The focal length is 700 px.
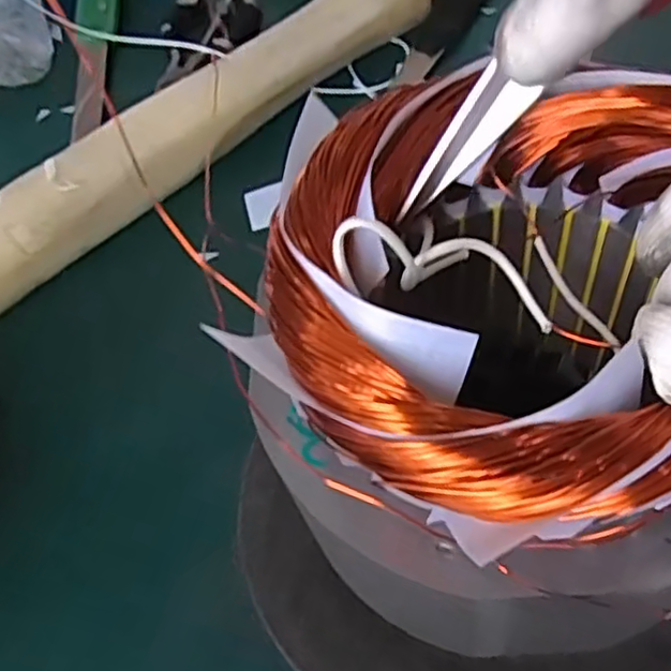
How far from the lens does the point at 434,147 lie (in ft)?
0.634

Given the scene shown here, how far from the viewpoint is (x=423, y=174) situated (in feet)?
0.642

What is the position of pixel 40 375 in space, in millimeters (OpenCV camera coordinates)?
(-138, 22, 355)

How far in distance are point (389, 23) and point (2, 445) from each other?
0.321 meters

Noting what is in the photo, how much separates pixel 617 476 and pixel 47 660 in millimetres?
236

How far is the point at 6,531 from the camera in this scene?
1.019ft

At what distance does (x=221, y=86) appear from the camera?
16.20 inches

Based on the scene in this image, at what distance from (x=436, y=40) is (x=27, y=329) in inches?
11.62

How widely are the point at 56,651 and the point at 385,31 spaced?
379mm

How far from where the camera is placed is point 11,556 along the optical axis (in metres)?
0.303

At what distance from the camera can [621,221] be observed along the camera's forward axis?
0.203 m

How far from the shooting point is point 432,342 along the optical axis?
5.93 inches

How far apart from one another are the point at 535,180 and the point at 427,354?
8.5 centimetres

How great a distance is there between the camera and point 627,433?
132 mm

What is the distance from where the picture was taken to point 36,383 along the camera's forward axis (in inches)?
13.89

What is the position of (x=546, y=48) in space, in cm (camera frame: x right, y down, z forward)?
(4.7, -6.2, 16.2)

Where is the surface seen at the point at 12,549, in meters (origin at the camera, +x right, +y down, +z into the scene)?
(-0.135, 0.092, 0.305)
